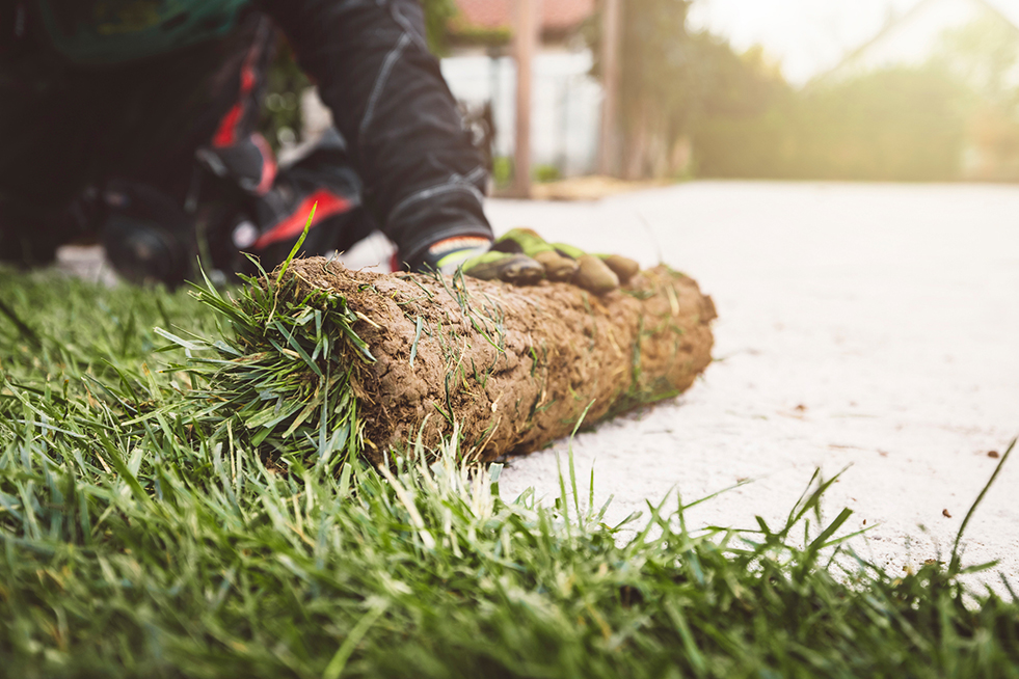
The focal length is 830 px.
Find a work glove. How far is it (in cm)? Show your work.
Location: (532, 262)
Opposite edges: (430, 249), (636, 272)
Apparent size = √((636 − 430)² + (272 − 249)²) = 207 px
True size ≈ 17.0 cm
Depth = focal length × true size / apparent size = 830 × 17.0 / 207 = 68.2 cm
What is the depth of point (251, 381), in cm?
54.4
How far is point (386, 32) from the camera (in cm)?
80.9
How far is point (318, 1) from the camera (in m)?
0.830
